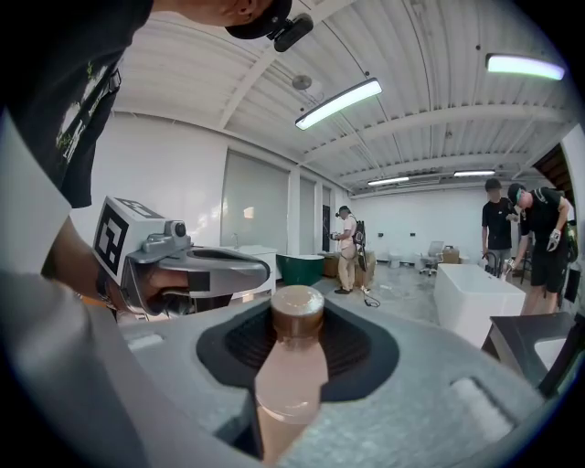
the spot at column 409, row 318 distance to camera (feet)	4.3
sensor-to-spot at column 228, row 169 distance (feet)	7.7
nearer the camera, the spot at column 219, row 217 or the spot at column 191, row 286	spot at column 191, row 286
